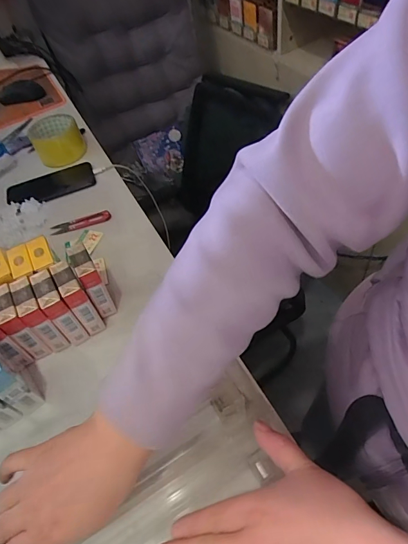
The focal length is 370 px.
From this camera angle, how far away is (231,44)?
1.21 meters

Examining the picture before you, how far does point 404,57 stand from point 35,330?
0.40m

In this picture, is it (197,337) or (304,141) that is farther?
(197,337)

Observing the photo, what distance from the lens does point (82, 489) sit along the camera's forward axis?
26.5 cm

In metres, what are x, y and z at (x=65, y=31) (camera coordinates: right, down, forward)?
(-0.452, -0.788, 1.207)

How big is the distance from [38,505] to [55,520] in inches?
0.69

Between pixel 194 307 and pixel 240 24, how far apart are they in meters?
1.16

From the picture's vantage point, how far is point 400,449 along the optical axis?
0.31 meters

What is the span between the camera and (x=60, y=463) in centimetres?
28.1

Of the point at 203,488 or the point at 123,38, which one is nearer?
the point at 203,488

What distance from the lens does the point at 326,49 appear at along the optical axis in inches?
41.58

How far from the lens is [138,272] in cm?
50.8

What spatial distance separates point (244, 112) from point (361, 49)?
0.94m

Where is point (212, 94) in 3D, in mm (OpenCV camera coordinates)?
(22, -489, 1016)

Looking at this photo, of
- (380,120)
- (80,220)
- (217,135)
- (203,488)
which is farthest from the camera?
(217,135)

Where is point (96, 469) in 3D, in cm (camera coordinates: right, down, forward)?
(-7.8, 14.3, 26.5)

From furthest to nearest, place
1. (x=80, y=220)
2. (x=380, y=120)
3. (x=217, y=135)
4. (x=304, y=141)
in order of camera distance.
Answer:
(x=217, y=135)
(x=80, y=220)
(x=304, y=141)
(x=380, y=120)

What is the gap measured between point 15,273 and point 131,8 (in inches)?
45.34

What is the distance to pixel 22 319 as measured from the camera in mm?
385

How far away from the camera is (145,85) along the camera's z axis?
1.24 meters

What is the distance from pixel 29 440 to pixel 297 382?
93.5 centimetres

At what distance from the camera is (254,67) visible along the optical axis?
1.16 m

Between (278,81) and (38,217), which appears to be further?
(278,81)
